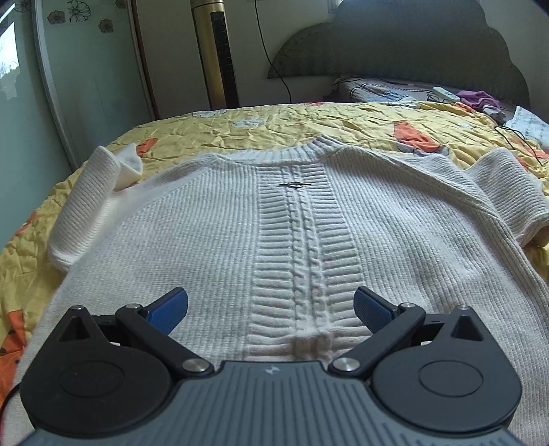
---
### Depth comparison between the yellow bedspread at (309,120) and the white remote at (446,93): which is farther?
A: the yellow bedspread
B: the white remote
B

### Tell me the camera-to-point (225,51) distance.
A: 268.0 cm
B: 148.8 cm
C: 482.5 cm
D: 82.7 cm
D

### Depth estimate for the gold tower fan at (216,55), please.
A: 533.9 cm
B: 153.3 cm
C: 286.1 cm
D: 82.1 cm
D

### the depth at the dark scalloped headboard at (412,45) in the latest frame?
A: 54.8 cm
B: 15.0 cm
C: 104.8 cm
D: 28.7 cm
C

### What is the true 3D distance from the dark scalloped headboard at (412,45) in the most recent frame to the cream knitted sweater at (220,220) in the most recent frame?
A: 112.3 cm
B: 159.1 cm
B

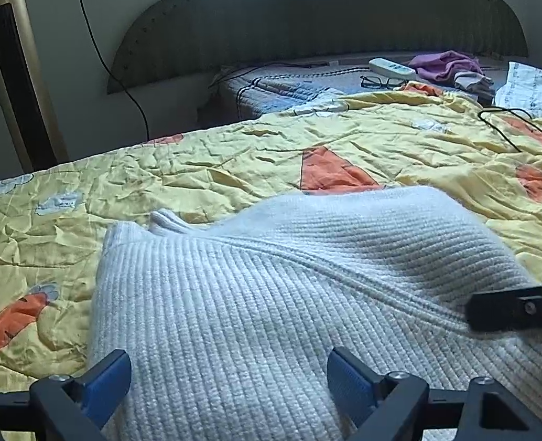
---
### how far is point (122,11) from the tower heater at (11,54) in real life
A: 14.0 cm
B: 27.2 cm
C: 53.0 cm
C

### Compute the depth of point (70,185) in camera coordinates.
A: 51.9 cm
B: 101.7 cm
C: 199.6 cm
A

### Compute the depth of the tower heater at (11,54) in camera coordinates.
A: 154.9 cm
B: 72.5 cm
B

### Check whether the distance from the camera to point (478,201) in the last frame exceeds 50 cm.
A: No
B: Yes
A

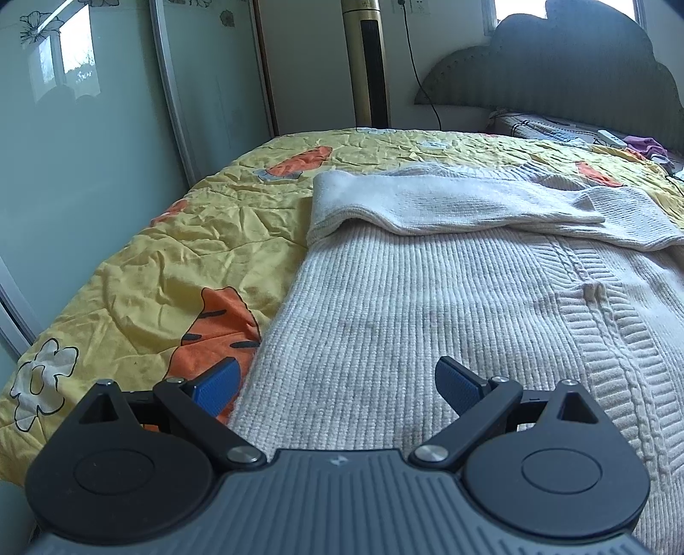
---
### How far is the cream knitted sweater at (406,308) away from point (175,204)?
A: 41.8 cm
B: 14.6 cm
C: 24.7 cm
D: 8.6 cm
A

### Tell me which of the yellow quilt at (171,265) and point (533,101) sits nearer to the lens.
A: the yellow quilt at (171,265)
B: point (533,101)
A

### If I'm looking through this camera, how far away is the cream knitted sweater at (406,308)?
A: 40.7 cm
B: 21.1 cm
B

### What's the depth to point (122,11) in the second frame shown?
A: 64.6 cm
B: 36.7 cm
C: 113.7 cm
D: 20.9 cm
C

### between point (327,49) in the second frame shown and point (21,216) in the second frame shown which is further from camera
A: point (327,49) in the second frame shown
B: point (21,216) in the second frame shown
A

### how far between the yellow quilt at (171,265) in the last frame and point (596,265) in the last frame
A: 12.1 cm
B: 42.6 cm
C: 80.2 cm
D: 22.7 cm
B

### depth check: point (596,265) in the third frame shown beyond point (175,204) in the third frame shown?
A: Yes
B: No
B

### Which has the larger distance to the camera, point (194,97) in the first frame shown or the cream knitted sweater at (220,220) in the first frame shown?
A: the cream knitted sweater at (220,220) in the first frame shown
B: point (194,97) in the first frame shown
B

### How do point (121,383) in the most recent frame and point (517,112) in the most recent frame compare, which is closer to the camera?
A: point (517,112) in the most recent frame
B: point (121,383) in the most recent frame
B

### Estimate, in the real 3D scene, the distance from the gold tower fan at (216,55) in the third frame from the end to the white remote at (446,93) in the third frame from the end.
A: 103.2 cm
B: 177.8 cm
A

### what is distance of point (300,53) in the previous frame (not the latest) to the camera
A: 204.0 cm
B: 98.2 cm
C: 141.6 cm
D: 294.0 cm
C

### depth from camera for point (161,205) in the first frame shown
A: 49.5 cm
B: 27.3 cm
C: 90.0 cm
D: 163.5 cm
B

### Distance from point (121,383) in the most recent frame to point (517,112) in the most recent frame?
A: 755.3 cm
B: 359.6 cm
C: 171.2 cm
C

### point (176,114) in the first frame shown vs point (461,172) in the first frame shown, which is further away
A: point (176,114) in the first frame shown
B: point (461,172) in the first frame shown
A

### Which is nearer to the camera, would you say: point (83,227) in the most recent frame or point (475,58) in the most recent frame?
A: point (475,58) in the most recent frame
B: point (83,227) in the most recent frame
B

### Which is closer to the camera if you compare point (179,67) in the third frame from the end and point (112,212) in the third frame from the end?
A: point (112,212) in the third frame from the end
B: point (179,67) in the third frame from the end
A

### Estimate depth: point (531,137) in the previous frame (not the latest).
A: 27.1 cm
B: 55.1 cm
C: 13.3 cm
B

